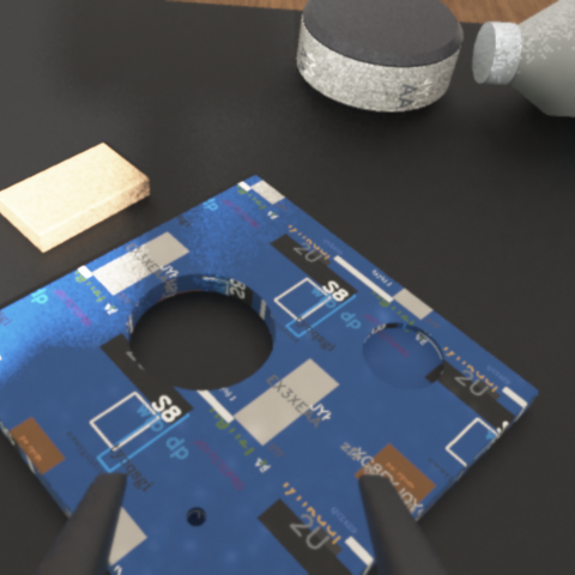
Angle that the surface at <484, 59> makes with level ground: 90 degrees
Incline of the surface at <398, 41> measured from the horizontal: 0 degrees
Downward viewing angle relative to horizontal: 48 degrees
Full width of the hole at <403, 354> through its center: 1.2 inches
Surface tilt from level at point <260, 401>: 0 degrees
